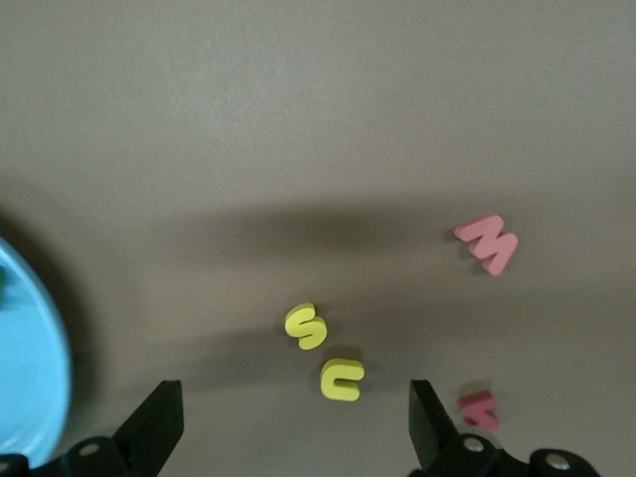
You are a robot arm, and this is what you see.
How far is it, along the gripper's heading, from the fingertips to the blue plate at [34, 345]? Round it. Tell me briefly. Roughly 0.04 m.
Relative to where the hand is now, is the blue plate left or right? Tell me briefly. left
